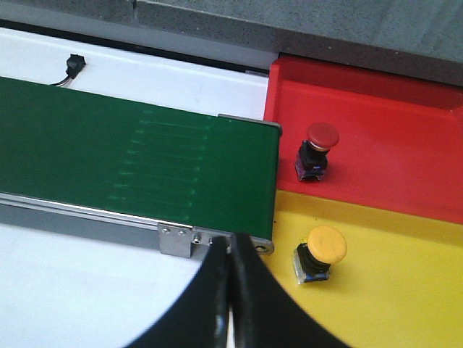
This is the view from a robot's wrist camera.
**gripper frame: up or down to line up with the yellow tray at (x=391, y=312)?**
down

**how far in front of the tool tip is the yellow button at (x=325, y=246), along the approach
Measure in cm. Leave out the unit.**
19

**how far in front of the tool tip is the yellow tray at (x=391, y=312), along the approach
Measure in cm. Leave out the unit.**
20

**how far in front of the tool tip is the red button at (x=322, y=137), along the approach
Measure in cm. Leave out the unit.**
30

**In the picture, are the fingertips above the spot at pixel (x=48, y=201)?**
no

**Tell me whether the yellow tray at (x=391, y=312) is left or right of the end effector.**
right

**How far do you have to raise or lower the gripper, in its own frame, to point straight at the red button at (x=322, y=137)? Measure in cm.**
down: 4

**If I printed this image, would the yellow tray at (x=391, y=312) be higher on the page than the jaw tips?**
no

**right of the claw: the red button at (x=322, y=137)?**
yes

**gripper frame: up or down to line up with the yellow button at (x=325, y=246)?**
down

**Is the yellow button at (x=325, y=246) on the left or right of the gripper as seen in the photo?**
right

